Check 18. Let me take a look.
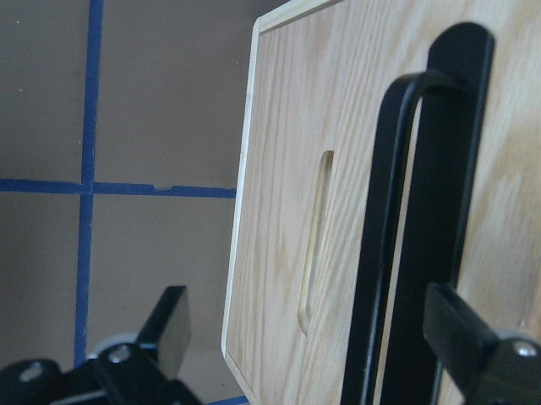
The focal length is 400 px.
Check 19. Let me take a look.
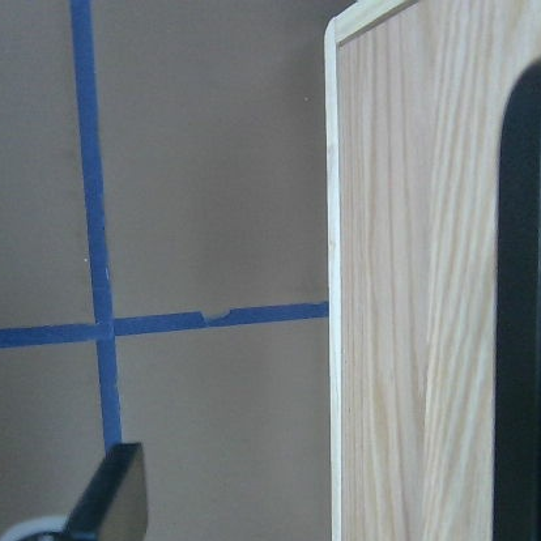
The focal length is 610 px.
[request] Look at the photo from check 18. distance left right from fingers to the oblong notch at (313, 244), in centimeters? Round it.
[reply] right 1 cm
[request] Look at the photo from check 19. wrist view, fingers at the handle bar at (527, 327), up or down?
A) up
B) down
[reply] A
